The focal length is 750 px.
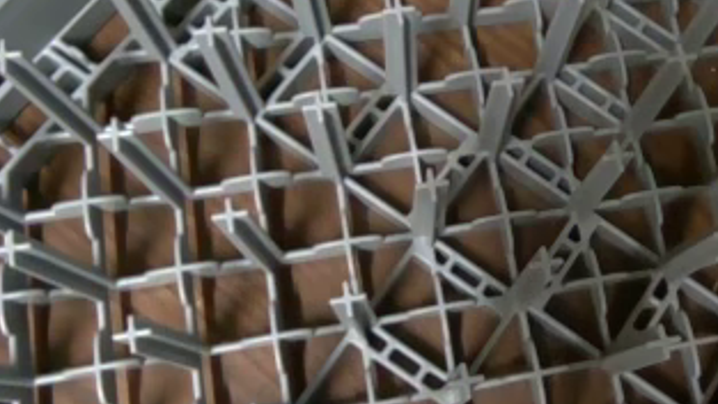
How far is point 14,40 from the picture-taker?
0.39 metres

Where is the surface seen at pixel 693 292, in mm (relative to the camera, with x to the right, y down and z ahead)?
(166, 45, 345)

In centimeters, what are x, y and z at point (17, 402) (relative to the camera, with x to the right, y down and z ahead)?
(-15.0, 9.1, 36.2)

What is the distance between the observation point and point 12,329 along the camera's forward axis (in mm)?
373

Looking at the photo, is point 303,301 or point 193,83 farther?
point 193,83

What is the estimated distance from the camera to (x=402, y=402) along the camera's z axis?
1.157ft

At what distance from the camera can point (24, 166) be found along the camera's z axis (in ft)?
1.30

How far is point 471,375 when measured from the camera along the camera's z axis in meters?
0.35

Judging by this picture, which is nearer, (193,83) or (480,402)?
(480,402)

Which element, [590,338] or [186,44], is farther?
[186,44]

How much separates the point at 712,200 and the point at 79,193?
0.32m

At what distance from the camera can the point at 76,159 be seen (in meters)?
0.40

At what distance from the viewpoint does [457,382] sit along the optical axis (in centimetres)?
34.3

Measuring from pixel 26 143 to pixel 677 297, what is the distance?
328 mm

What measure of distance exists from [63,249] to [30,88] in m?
0.08

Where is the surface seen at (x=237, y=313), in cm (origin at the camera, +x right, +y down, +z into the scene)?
(-5.6, 5.4, 37.5)

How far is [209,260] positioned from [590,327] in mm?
189

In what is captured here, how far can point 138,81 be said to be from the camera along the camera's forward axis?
0.42 m

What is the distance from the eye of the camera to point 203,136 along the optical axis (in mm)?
403

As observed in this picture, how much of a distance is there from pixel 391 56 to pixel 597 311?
15.8cm

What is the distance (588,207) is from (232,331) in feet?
0.60
